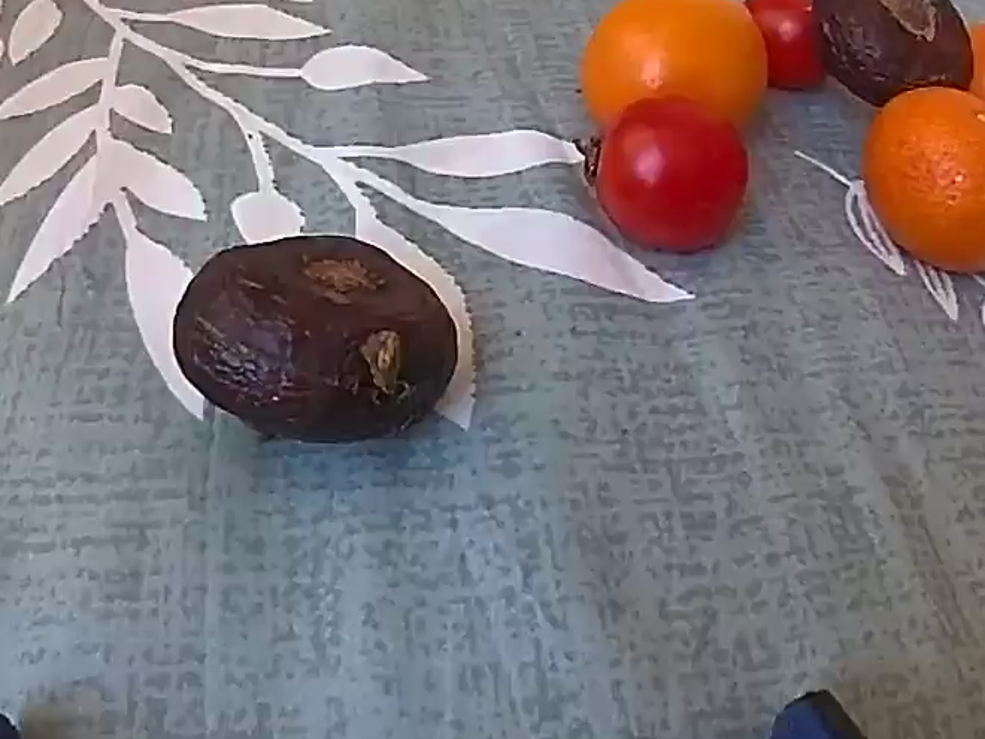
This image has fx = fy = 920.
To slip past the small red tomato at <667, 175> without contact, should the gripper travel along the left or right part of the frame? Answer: left
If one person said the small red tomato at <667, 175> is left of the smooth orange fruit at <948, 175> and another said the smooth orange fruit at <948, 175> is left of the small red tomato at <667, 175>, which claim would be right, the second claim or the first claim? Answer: the first claim
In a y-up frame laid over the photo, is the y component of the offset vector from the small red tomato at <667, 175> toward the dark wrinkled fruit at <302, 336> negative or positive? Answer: negative
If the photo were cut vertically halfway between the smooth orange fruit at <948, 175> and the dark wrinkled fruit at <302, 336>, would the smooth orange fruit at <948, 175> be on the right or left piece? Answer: right
